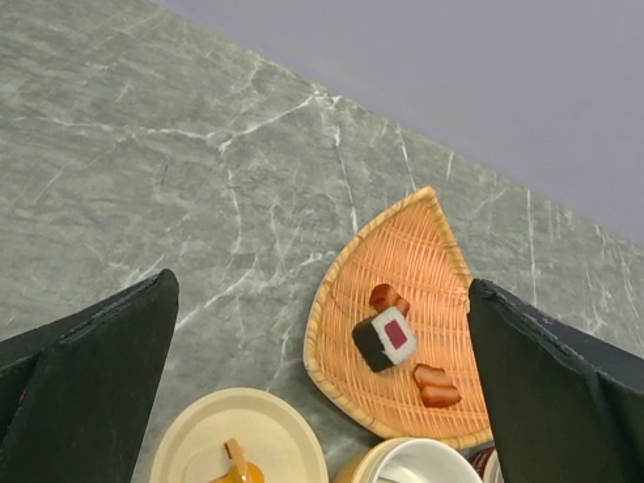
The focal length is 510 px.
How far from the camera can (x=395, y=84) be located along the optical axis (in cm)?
60.3

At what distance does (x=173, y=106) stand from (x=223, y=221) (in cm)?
12.2

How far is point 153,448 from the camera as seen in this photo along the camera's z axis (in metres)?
0.31

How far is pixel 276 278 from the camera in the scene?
1.390 feet

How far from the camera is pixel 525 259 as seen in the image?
2.092 feet

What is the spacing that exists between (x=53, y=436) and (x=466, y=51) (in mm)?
580

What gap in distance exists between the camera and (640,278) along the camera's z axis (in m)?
0.80

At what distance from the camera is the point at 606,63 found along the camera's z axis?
577 mm

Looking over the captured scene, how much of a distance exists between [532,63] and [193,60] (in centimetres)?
38.0

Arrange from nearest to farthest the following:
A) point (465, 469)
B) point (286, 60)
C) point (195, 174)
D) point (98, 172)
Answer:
1. point (465, 469)
2. point (98, 172)
3. point (195, 174)
4. point (286, 60)

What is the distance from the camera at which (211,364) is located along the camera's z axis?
1.176 ft

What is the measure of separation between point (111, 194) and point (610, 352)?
0.36m

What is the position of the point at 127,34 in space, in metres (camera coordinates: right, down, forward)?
(-0.180, -0.192, 0.473)

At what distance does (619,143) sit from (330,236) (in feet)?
1.51

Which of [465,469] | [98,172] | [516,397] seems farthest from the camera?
[98,172]

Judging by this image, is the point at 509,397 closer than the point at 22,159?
Yes

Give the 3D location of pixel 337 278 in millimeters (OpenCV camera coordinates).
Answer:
(12, 29, 415)

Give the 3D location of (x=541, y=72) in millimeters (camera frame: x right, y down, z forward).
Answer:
(260, -200, 589)

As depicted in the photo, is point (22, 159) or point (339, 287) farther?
point (339, 287)

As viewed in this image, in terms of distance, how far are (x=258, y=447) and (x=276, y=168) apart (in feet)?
0.84

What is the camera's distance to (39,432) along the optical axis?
0.09 m

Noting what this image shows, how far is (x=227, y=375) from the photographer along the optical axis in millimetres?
360
